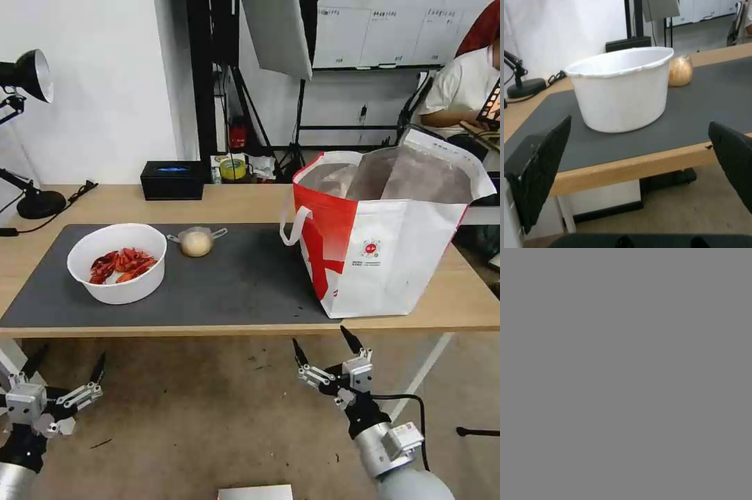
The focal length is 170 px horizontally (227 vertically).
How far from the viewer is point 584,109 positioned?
1.071 feet

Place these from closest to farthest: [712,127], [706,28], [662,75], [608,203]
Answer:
[712,127], [662,75], [608,203], [706,28]

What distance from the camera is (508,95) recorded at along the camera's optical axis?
63.5 centimetres

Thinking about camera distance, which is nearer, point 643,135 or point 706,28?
point 643,135

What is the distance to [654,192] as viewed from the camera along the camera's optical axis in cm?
126.4

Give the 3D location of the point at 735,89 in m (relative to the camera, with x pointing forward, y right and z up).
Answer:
(0.412, 0.266, 0.064)

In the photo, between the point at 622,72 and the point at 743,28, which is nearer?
the point at 622,72

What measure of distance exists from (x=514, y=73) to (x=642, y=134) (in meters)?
0.604

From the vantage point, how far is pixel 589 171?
0.837 feet

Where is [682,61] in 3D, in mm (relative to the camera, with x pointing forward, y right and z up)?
(461, 151, 128)

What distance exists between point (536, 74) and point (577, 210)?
70.0 centimetres

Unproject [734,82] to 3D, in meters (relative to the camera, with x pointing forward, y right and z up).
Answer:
(0.450, 0.286, 0.084)

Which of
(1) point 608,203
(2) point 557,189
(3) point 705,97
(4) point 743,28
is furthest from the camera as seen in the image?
(4) point 743,28

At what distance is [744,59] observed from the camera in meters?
0.619

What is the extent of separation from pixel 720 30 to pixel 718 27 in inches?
2.60

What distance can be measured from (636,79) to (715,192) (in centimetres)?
117.4

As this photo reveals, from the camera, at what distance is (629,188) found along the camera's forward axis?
112.5 cm

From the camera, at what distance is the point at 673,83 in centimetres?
47.3

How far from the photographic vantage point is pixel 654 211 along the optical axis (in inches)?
44.75

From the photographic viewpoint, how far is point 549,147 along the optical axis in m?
0.098

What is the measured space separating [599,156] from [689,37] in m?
3.184

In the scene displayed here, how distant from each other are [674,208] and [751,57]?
81.0 cm

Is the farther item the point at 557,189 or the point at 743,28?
the point at 743,28
